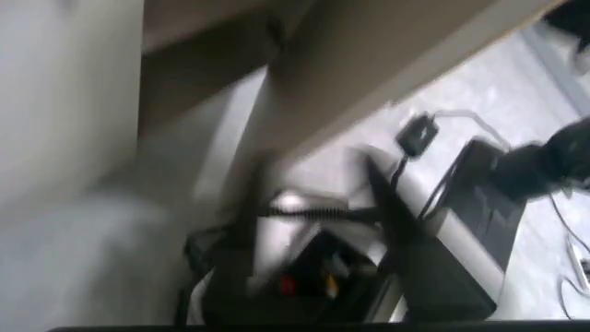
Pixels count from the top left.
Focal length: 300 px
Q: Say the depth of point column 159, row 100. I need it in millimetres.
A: 576 millimetres
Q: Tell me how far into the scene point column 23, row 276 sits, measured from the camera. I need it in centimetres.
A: 52 centimetres
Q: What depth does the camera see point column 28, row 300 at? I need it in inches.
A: 20 inches
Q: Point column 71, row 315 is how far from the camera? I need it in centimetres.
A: 54 centimetres
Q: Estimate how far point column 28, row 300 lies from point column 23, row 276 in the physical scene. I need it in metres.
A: 0.04 metres
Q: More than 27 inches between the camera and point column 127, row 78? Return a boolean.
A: false
